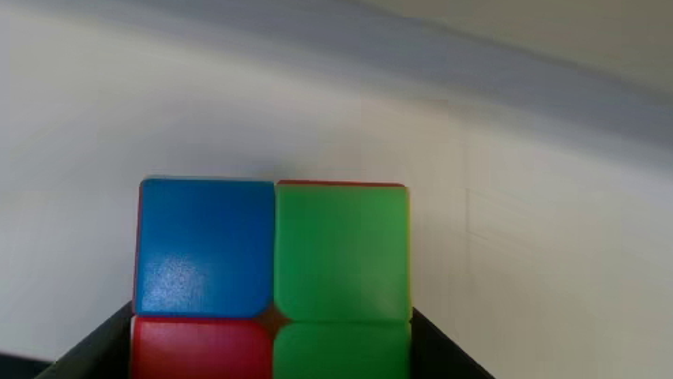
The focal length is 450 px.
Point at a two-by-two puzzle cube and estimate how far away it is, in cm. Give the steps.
Pixel: (271, 334)
Edges: (135, 297), (409, 297)
Apparent span = 409 − 135 = 274 px
Physical span ≈ 4.8 cm
Distance = focal length × physical span / apparent span = 450 × 4.8 / 274 = 7.9 cm
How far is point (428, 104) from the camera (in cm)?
22.9
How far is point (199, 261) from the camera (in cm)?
7.8
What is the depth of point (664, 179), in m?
0.245
